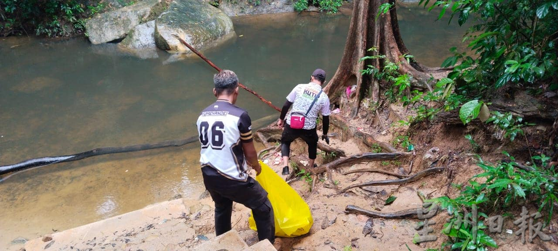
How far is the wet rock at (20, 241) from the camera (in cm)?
449.6
